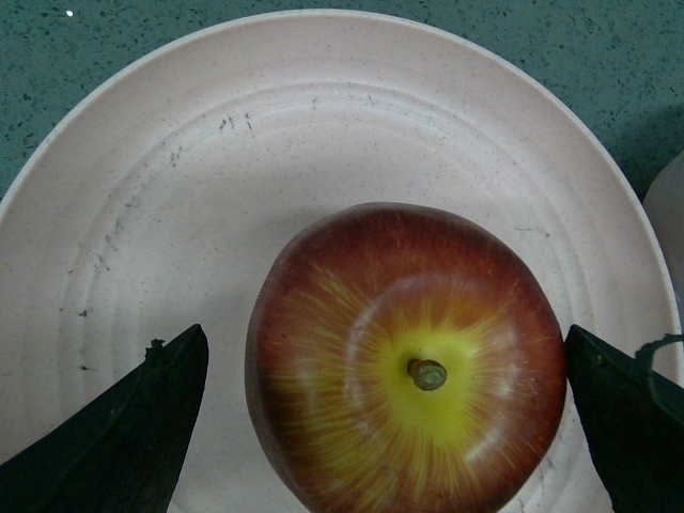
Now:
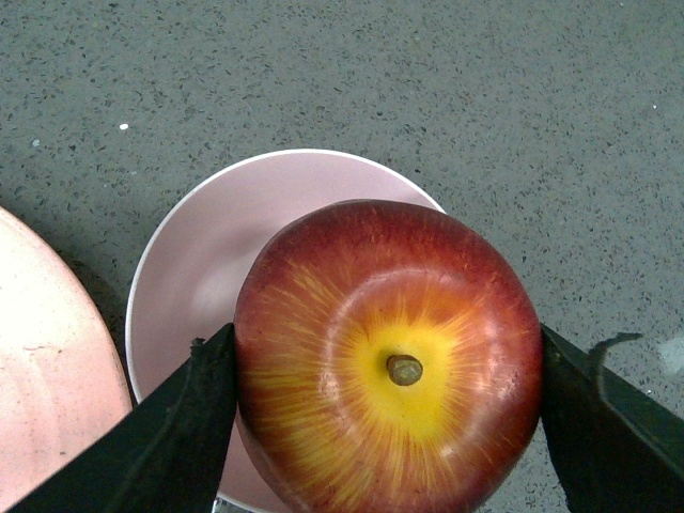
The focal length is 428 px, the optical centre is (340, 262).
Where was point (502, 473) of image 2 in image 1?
on the gripper
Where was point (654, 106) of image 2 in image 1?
out of view
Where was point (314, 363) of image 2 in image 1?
moved
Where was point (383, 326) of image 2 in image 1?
moved
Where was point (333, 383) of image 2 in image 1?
moved
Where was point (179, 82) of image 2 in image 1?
[607, 11]
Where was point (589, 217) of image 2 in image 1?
out of view
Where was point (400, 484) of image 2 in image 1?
moved
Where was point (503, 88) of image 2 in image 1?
out of view
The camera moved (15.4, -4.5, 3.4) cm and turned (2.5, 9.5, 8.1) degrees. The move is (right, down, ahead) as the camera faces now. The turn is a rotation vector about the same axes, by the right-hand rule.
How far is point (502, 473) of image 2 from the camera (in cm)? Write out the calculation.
In image 1: it moves with the camera, so can't triangulate
Depth by eye: about 8.6 cm
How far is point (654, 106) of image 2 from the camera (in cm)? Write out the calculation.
In image 1: out of view, so can't triangulate
Depth by eye: about 27.8 cm
